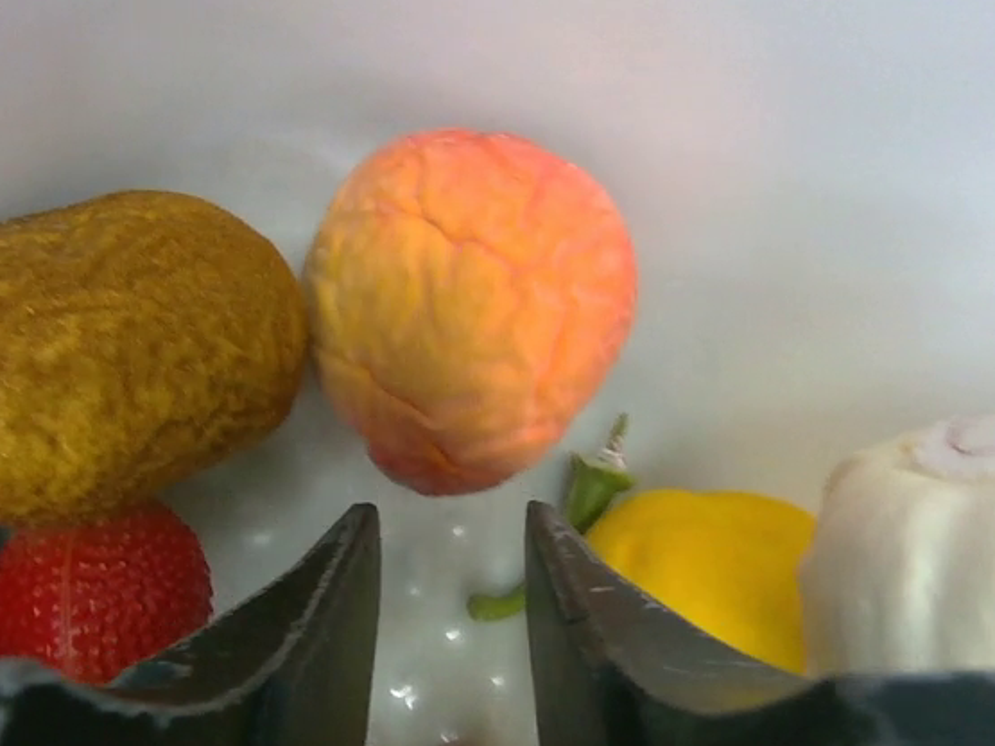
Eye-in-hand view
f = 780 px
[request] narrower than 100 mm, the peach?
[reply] yes
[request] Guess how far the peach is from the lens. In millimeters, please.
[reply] 128
